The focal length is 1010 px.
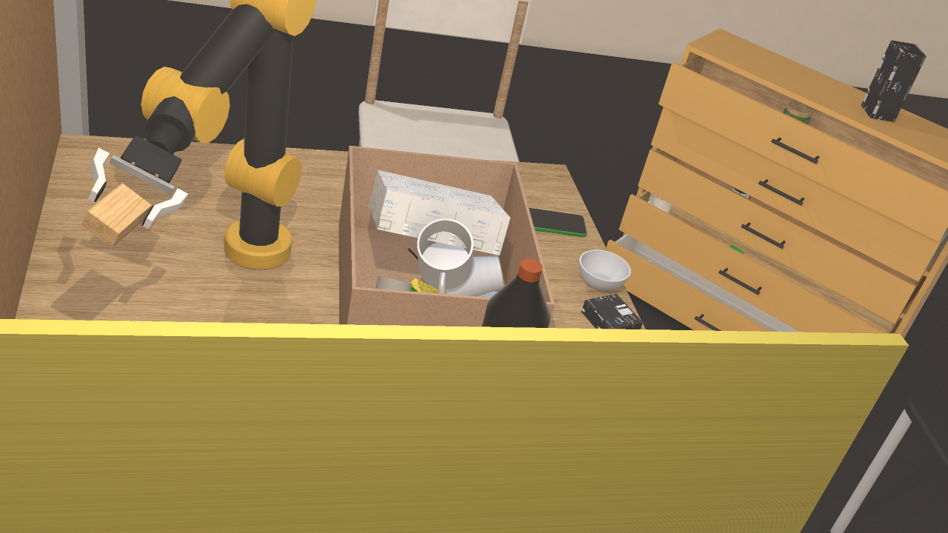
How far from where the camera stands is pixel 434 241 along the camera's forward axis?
5.345 feet

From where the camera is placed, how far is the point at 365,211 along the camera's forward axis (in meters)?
1.833

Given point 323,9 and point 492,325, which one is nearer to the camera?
point 492,325

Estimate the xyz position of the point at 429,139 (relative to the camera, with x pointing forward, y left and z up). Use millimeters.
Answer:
(2802, 124, 352)

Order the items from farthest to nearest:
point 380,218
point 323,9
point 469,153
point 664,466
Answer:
1. point 323,9
2. point 469,153
3. point 380,218
4. point 664,466

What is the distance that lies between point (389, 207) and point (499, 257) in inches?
13.53

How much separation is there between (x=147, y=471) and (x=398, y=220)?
2.164ft

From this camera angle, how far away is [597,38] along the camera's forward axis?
4615 millimetres

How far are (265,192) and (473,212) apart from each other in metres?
0.334

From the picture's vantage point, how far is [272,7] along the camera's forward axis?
142.7cm

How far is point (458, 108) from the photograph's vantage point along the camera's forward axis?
3979 millimetres

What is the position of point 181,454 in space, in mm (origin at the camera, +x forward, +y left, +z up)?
(1021, 296, -190)

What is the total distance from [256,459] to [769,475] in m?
0.618

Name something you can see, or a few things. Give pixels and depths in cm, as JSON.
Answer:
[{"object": "phone", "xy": [558, 222], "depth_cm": 198.3}]

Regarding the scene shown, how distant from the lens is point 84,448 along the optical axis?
3.249 feet

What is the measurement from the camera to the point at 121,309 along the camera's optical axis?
1.565 meters

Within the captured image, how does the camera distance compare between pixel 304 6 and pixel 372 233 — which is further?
pixel 372 233

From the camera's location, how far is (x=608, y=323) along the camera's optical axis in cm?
171.8
